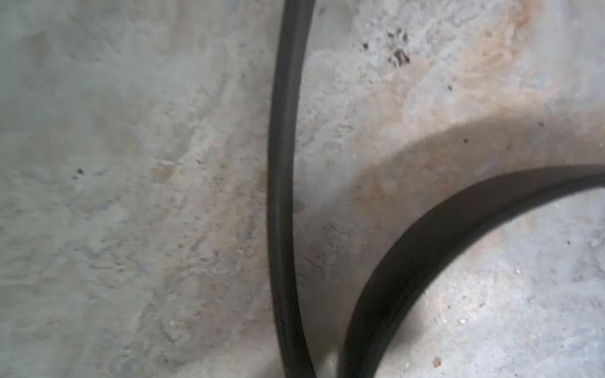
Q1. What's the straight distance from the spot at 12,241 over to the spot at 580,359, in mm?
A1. Close to 215 mm.

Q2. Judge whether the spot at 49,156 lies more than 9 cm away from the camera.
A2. Yes.

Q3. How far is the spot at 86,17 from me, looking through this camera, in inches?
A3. About 4.2 in from the camera.

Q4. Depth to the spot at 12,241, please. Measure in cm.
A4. I'd say 11.3 cm.

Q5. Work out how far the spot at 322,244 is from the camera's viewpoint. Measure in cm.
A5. About 10.7 cm.

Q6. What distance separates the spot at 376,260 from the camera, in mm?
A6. The depth is 106 mm.

